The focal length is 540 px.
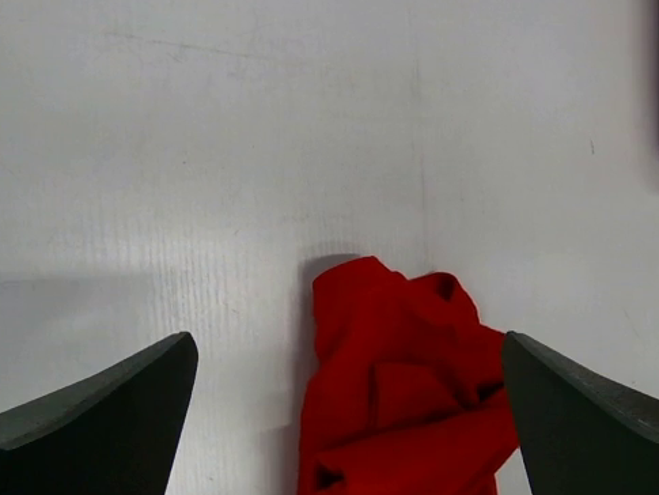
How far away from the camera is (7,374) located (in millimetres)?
222

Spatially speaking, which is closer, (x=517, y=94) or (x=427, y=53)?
(x=427, y=53)

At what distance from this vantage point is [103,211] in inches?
9.62

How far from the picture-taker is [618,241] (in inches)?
19.78

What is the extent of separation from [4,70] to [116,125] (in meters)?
0.046

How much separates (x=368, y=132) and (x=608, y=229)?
290mm

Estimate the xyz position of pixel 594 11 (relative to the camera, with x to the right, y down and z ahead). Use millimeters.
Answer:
(236, -212, 480)

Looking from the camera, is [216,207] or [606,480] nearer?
[606,480]

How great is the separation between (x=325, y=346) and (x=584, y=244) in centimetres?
29.6

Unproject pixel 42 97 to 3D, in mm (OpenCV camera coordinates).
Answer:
(-123, -64, 232)

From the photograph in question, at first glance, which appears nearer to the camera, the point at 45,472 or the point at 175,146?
the point at 45,472

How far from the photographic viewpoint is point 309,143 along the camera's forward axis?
30.7cm

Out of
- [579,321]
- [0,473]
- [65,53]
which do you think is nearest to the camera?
[0,473]

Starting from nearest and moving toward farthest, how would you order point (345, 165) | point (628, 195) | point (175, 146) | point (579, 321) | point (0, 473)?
point (0, 473)
point (175, 146)
point (345, 165)
point (579, 321)
point (628, 195)

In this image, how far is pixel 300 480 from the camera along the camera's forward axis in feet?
0.969

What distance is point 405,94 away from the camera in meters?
0.348

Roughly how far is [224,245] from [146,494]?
175 mm

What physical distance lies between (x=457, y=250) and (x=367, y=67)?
0.137 meters

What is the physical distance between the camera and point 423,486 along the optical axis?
0.300 metres

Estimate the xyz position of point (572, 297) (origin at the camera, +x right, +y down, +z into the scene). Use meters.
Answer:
(0.211, 0.043, 0.458)

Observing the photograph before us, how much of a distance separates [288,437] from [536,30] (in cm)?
36.4

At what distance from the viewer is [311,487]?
0.902 ft

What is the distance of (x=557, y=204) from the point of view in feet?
1.460
